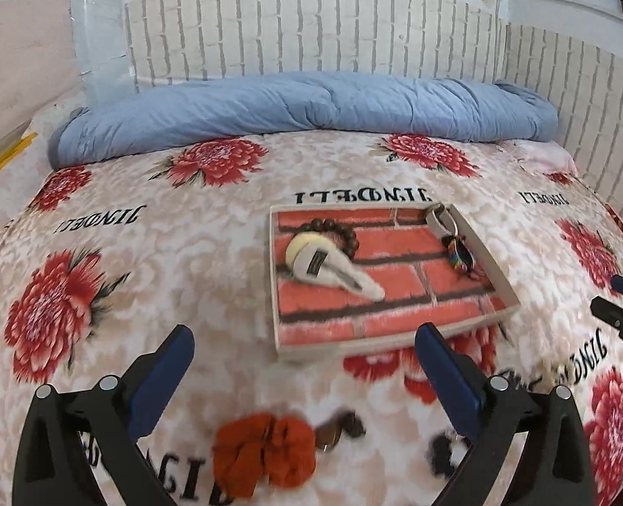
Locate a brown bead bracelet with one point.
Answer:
(338, 231)

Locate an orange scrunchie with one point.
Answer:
(266, 453)

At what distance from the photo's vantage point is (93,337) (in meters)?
0.26

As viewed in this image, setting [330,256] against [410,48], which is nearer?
[330,256]

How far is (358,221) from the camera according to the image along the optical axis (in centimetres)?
44.5

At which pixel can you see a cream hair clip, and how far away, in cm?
(334, 265), 33.0 cm

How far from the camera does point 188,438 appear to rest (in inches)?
7.91

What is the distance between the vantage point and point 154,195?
50.5 centimetres

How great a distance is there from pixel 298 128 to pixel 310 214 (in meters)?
0.43

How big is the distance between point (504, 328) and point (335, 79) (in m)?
0.84

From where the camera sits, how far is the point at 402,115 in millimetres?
723

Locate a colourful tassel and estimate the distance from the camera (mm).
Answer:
(456,239), 386 mm

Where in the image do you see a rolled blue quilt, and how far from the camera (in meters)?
(303,104), 0.688 meters

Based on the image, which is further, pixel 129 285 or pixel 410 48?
pixel 410 48

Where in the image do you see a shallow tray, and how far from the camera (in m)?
[394,346], 0.277 m

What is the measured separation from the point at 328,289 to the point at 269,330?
92 millimetres

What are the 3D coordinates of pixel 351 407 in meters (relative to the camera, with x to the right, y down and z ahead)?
(0.041, 0.157, 0.240)

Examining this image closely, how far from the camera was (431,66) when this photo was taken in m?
0.97

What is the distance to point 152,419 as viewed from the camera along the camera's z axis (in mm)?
65

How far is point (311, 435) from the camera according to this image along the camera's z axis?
19.6 cm

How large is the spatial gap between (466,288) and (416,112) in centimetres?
62.7

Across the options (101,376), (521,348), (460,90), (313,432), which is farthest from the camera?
(460,90)

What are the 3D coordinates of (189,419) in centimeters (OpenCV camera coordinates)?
(-12.3, 17.1, 21.6)
